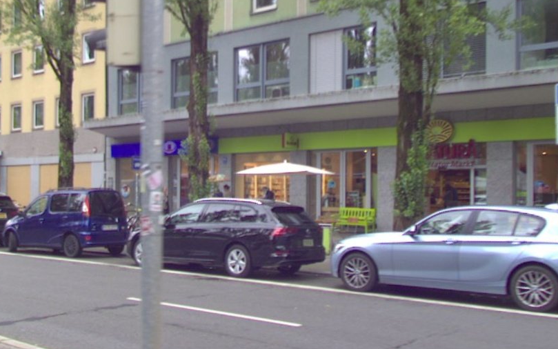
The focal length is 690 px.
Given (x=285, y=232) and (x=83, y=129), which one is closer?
(x=285, y=232)

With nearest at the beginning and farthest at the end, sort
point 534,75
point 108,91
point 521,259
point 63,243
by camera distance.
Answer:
1. point 521,259
2. point 63,243
3. point 534,75
4. point 108,91

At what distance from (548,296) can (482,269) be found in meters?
0.90

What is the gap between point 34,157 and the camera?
36364mm

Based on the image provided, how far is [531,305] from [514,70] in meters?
12.6

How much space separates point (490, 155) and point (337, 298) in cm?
1217

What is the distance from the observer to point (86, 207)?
16.3 m

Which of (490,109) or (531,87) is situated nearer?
(531,87)

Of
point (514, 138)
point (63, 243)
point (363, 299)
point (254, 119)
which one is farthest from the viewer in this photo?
point (254, 119)

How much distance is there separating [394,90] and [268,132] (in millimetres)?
6506

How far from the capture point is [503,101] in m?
20.6

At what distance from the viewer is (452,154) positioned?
21.9 meters

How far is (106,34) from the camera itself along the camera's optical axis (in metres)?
3.92

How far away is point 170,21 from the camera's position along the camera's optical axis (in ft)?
12.6

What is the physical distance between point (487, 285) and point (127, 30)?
7674 mm

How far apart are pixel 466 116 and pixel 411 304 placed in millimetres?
12607

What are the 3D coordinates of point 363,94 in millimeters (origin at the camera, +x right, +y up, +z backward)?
(2564, 2405, -21710)

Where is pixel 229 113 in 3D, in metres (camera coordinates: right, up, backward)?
(-1.86, 2.18, -25.14)

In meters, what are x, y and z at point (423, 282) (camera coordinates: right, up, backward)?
(2.13, -1.57, -10.63)

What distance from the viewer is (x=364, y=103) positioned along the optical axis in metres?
21.9

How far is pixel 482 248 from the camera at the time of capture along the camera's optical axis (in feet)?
33.3

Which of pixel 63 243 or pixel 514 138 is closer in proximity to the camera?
pixel 63 243

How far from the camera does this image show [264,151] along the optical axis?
26481mm
